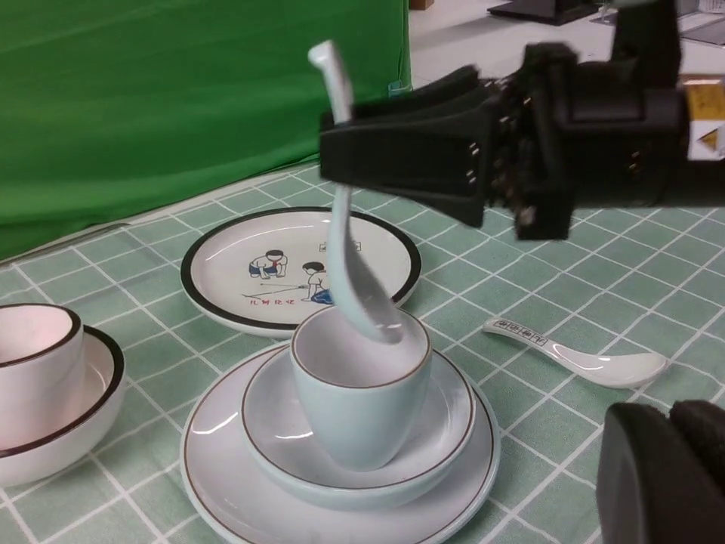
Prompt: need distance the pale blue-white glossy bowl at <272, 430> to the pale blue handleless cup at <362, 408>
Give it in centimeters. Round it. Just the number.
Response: 7

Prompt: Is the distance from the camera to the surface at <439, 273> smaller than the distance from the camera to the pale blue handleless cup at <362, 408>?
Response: no

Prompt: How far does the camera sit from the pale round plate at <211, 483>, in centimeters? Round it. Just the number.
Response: 37

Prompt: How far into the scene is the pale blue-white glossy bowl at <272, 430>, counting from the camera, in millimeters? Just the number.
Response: 378

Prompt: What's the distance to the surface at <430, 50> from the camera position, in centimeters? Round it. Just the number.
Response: 121

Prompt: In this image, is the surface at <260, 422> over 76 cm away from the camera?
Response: no

